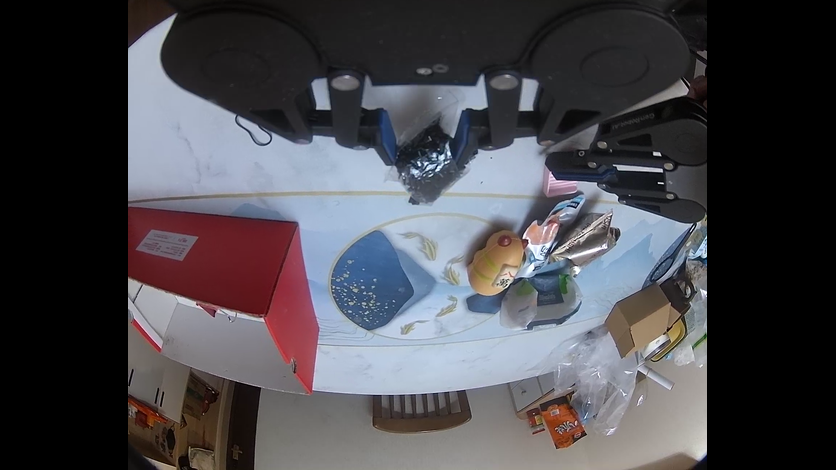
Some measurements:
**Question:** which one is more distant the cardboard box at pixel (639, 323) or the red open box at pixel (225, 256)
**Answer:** The cardboard box is further.

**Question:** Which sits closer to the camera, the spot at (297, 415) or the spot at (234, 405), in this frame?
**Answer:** The spot at (297, 415), I think.

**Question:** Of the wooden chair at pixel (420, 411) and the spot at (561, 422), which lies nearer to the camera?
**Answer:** The nearer one is the spot at (561, 422).

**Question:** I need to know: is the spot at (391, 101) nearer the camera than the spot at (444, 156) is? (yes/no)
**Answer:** No

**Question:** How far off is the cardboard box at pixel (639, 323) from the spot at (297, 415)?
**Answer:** Around 138.8 cm.

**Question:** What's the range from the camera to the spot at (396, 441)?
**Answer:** Somewhere near 92.4 cm.

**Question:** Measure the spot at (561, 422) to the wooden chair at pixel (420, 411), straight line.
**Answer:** Straight line: 66.8 cm.

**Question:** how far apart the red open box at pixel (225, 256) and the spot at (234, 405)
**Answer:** They're about 325.8 cm apart.

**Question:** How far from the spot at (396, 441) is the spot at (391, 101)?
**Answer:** About 131.8 cm, straight-line.

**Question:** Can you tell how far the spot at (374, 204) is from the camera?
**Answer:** Approximately 24.2 cm.

